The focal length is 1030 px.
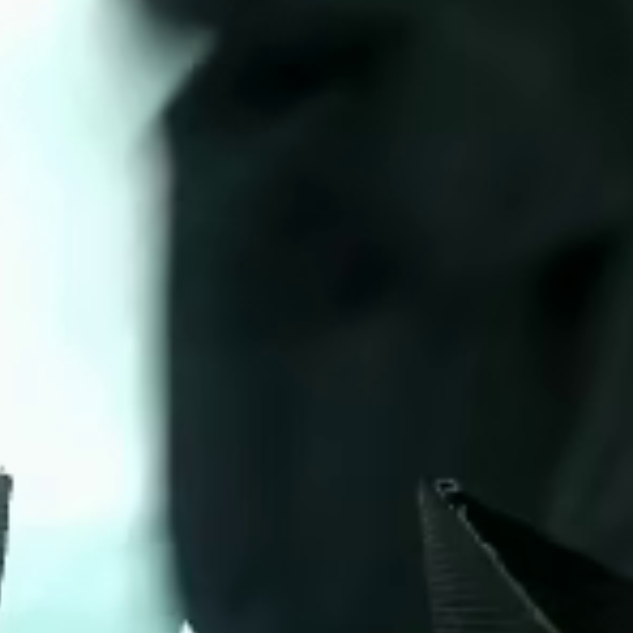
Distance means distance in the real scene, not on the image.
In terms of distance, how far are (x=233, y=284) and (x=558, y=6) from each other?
5.61 inches

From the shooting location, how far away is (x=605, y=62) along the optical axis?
14.34 inches

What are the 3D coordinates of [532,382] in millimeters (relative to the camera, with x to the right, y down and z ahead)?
(79, 24, 384)

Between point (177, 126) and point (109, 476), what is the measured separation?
0.110 metres

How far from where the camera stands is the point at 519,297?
0.372 meters

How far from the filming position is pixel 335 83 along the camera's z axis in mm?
320

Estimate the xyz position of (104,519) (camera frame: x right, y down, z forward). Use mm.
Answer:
(-67, 64, 320)

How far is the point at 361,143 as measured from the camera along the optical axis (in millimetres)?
329

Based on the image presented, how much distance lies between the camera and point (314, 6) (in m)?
0.311

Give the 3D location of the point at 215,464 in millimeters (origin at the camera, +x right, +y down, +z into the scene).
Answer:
(-33, 48, 334)

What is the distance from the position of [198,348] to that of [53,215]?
0.204ft

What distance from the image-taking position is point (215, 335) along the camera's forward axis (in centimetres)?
32.3

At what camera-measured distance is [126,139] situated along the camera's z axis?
0.297m

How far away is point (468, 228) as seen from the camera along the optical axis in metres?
0.355

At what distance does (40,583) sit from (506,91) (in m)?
0.220

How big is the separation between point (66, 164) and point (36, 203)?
0.046 ft

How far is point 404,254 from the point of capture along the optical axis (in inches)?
13.60

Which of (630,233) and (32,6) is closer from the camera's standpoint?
(32,6)

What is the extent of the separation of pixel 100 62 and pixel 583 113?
0.170 m
